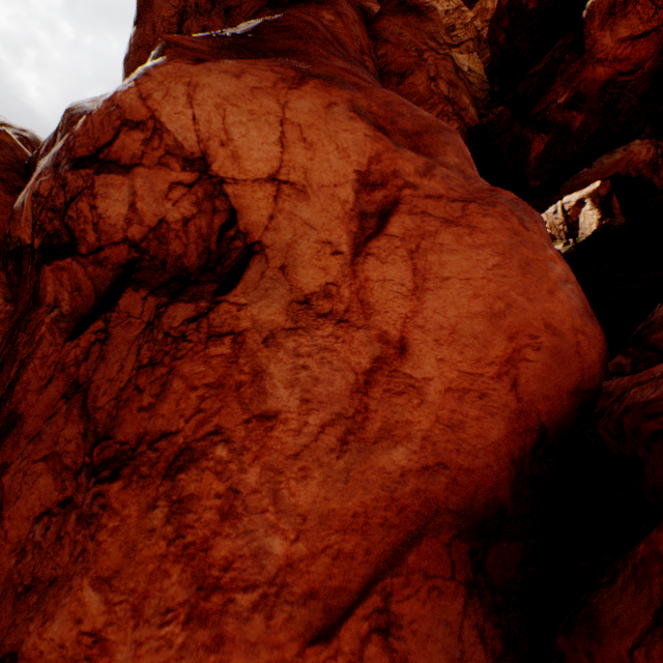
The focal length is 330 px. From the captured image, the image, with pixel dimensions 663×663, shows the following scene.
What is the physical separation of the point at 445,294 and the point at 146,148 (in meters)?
7.39

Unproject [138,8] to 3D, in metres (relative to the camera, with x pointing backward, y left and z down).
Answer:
(-25.38, 14.79, -24.70)

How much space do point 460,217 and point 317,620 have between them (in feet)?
26.5

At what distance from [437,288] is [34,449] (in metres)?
8.59

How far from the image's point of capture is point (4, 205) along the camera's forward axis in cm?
981

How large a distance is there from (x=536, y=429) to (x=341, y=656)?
5.11 m

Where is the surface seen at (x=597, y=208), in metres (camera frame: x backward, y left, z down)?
(-41.69, -33.42, -15.44)

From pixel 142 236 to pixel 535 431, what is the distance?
932 centimetres

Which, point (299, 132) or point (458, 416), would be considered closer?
point (458, 416)

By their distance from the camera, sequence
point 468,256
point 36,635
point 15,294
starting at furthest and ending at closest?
1. point 15,294
2. point 468,256
3. point 36,635

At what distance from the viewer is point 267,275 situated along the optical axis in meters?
6.68

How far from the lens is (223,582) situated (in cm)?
452

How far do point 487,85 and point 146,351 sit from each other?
90.5 feet

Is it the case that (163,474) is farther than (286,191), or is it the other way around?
(286,191)

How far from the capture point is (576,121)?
53.1 ft

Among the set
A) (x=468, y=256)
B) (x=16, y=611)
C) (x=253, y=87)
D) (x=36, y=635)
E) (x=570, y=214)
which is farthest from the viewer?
(x=570, y=214)

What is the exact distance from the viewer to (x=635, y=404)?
5.18 meters

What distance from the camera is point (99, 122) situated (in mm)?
7945

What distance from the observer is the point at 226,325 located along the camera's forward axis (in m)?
6.23

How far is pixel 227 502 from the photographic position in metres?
4.96

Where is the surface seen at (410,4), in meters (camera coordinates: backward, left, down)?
(-20.91, -5.00, -20.61)

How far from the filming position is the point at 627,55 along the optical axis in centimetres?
1401

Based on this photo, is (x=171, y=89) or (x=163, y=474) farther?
(x=171, y=89)
